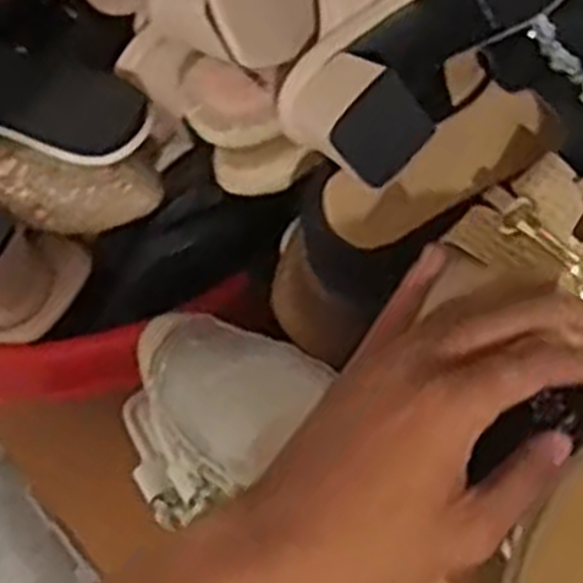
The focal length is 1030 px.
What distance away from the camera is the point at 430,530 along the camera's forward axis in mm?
382

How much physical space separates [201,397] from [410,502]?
18.4cm

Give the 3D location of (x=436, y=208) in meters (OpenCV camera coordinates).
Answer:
(0.076, -0.043, 0.530)

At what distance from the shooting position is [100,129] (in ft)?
2.024

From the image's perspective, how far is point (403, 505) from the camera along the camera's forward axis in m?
0.380

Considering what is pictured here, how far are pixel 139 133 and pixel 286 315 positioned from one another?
132 millimetres

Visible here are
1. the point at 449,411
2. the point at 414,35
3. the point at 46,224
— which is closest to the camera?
the point at 449,411

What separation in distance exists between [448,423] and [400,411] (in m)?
0.018

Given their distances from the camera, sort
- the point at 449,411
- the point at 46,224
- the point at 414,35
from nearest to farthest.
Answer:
the point at 449,411
the point at 414,35
the point at 46,224

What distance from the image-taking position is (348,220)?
20.42 inches

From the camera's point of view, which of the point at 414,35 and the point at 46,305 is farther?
the point at 46,305

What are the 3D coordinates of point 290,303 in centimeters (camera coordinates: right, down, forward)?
(0.0, 0.7, 58.9)

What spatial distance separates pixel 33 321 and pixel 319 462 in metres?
0.283

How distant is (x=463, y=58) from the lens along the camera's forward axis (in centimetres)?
54.8

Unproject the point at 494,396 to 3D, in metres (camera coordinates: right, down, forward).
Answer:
(0.075, 0.038, 0.384)

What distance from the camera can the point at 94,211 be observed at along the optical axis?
0.571 m

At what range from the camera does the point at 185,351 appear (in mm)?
571

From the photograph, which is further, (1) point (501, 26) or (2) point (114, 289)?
(2) point (114, 289)

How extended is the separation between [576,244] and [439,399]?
15.1 cm

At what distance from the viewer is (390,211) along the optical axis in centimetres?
52.5

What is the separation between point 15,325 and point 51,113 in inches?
5.04

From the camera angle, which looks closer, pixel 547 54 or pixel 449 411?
pixel 449 411

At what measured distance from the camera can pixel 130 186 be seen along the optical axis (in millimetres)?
567
